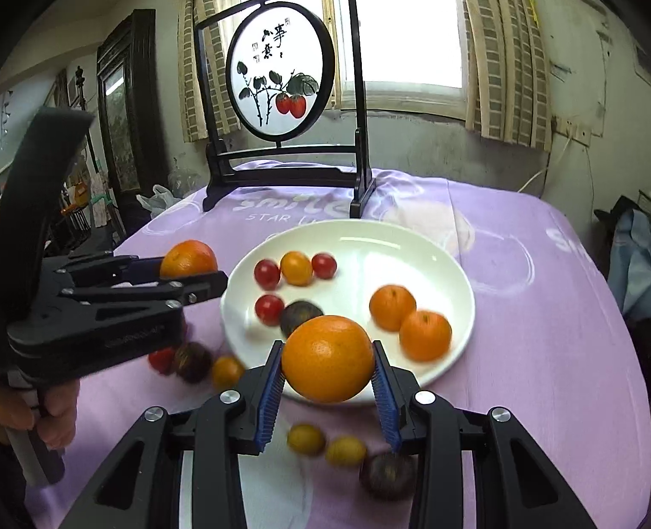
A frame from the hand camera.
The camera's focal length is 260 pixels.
Between the surface at (286,373) and the surface at (530,348), the one more in the foreground is the surface at (286,373).
Relative to the camera, the surface at (371,487) sits at a depth of 12 cm.
The surface at (486,119) lies at roughly 61 cm from the camera.
When the surface at (135,263) and the surface at (135,229) are compared by distance to the camera, the closer is the surface at (135,263).
